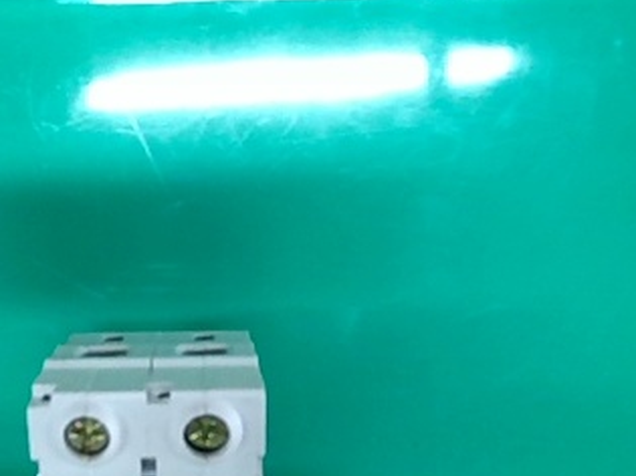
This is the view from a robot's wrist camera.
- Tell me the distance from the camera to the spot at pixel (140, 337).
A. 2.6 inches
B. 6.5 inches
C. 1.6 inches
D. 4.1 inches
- B. 6.5 inches
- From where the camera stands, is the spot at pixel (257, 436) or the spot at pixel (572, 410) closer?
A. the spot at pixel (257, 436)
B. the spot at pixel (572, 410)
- A. the spot at pixel (257, 436)
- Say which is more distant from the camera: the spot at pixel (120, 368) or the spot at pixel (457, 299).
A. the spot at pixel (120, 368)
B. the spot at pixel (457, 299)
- B. the spot at pixel (457, 299)
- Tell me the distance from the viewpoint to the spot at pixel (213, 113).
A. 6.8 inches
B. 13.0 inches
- A. 6.8 inches
